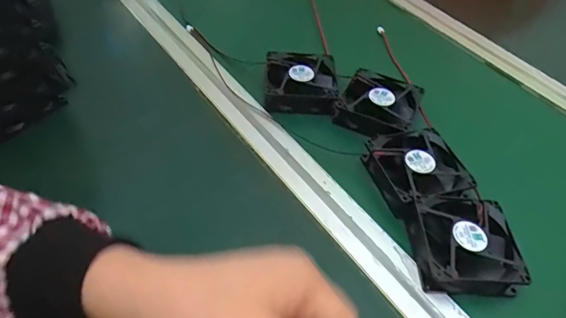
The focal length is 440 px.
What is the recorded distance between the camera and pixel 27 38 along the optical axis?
0.425m

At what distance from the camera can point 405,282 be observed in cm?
35.8

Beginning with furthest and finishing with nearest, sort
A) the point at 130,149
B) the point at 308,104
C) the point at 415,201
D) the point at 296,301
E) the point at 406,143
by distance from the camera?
the point at 130,149, the point at 308,104, the point at 406,143, the point at 415,201, the point at 296,301

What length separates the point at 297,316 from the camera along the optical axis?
0.718ft

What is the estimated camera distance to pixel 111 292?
211mm

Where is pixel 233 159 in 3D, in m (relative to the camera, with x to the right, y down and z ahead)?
(-0.078, 0.001, 0.704)

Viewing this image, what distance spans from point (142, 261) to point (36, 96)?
0.294 meters

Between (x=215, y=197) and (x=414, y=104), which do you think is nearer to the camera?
(x=414, y=104)

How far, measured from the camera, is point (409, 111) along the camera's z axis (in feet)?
1.596

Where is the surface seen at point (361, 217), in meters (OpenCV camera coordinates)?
(0.069, 0.052, 0.393)

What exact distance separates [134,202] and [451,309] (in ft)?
1.400

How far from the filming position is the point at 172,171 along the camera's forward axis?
0.605 m

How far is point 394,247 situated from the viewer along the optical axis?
38.0 cm

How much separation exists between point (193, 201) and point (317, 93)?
31.3 cm

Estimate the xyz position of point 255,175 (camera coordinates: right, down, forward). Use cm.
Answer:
(-4.8, 3.0, 77.9)

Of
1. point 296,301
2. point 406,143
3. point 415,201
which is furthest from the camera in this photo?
point 406,143

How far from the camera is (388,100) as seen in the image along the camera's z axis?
475mm

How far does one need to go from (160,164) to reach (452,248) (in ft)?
1.232

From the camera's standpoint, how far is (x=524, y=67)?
570mm

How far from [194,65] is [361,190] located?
0.808ft

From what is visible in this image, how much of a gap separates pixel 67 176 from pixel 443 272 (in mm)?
425

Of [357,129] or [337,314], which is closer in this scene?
[337,314]

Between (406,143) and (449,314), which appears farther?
(406,143)
